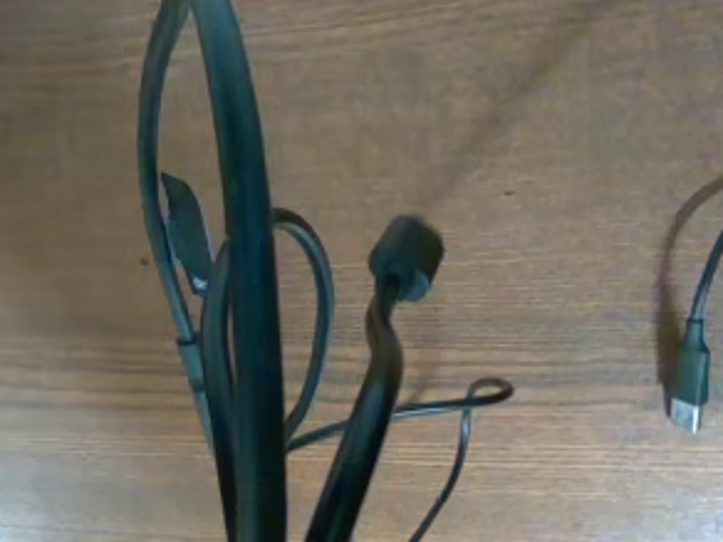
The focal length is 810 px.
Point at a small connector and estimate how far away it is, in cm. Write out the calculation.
Location: (689, 384)
Edges: (685, 429), (694, 320)
Span in the image = √((694 - 685)² + (429 - 320)²) = 109 px
True span ≈ 4.7 cm
Distance from the camera = focal length × true span / span in the image = 810 × 4.7 / 109 = 34.9 cm
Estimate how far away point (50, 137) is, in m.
0.43
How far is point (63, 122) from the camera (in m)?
0.42
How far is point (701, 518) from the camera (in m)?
0.35
